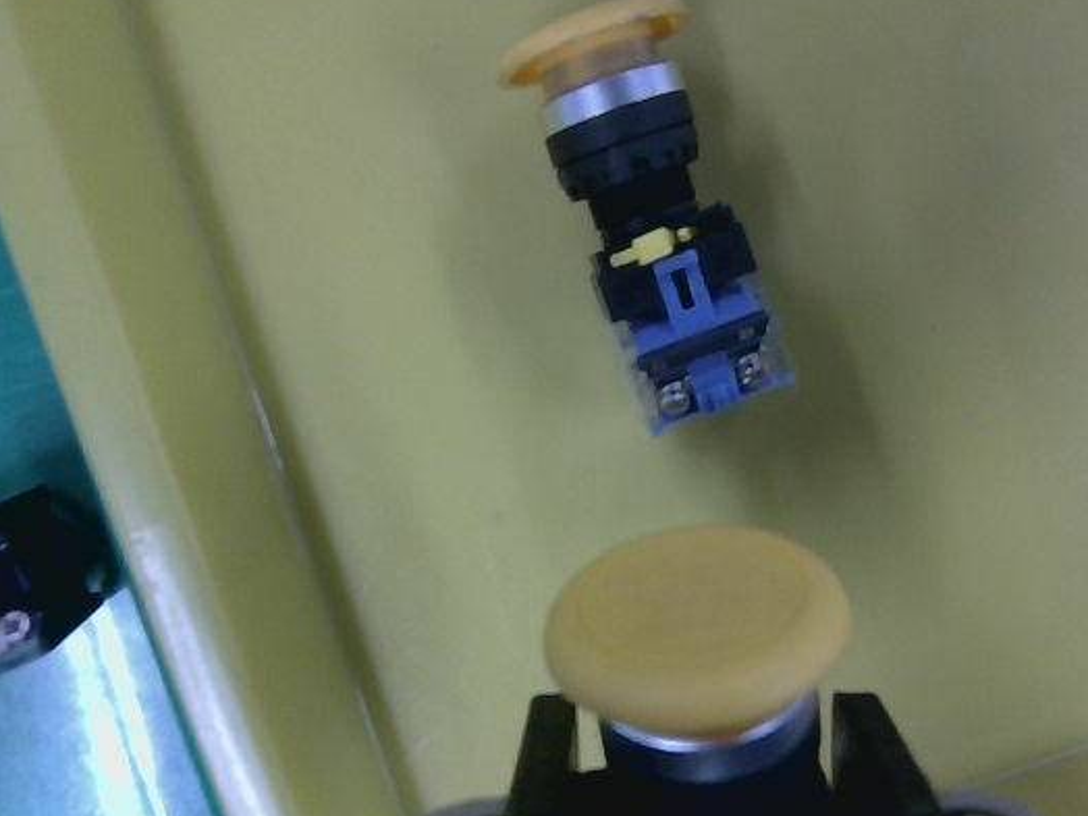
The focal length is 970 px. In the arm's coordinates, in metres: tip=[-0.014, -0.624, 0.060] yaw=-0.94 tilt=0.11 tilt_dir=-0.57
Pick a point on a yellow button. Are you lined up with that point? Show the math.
Yellow button: at (692, 632)
Where the gripper would land: (704, 750)
Gap right in the image ≈ -0.005 m
Gap up in the image ≈ 0.027 m
Image right, in the arm's axes = (cos(yaw), sin(yaw)) = (cos(-0.94), sin(-0.94)) = (0.590, -0.808)
Image up, in the arm's axes = (-sin(yaw), cos(yaw)) = (0.808, 0.590)
Move = gap right · image right + gap up · image up = -0.005 · (0.590, -0.808) + 0.027 · (0.808, 0.590) = (0.019, 0.020) m
Goal = tip + move = (-0.014, -0.624) + (0.019, 0.020) = (0.005, -0.604) m
Distance to move = √(0.019² + 0.020²) = 0.028 m
Lined up (within 0.02 m)? 0.028 ≥ 0.02, so no
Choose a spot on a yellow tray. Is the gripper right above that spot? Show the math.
Yellow tray: at (995, 131)
Where the gripper would land: (704, 750)
Gap right in the image ≈ 0.078 m
Gap up in the image ≈ 0.113 m
Image right, in the arm's axes = (cos(yaw), sin(yaw)) = (cos(-0.94), sin(-0.94)) = (0.590, -0.808)
Image up, in the arm's axes = (-sin(yaw), cos(yaw)) = (0.808, 0.590)
Move = gap right · image right + gap up · image up = 0.078 · (0.590, -0.808) + 0.113 · (0.808, 0.590) = (0.137, 0.004) m
Goal = tip + move = (-0.014, -0.624) + (0.137, 0.004) = (0.123, -0.620) m
Distance to move = √(0.137² + 0.004²) = 0.137 m
Lined up (within 0.02 m)? 0.137 ≥ 0.02, so no
